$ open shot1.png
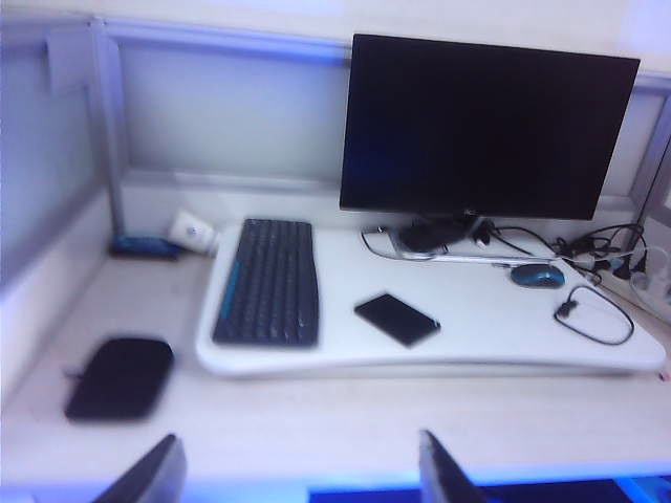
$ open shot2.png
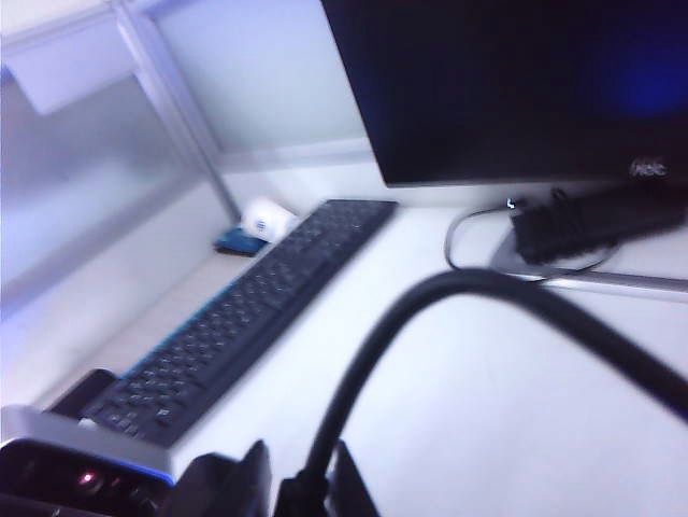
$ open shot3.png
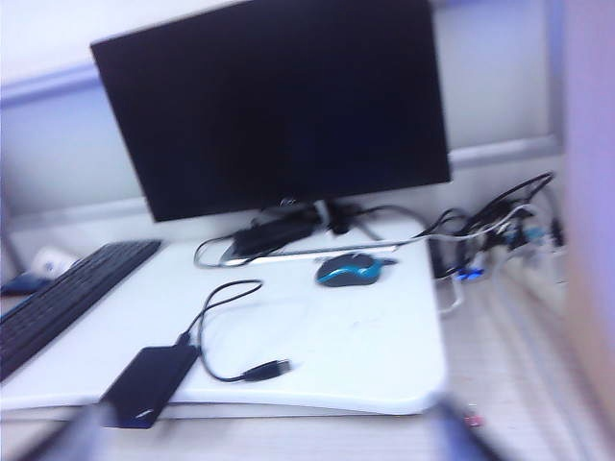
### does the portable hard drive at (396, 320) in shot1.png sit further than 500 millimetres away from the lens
yes

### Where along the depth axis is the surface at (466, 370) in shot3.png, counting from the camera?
~507 millimetres

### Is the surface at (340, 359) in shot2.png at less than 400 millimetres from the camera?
no

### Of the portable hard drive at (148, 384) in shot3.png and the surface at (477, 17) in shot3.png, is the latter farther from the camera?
yes

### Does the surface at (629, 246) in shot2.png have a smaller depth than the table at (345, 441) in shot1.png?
yes

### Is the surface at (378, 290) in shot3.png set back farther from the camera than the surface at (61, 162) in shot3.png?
no

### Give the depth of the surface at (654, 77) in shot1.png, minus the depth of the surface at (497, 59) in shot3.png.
287 millimetres

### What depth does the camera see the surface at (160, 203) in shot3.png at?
~828 millimetres

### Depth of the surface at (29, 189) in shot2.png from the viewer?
~709 millimetres

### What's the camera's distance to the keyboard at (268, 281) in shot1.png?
~781 millimetres

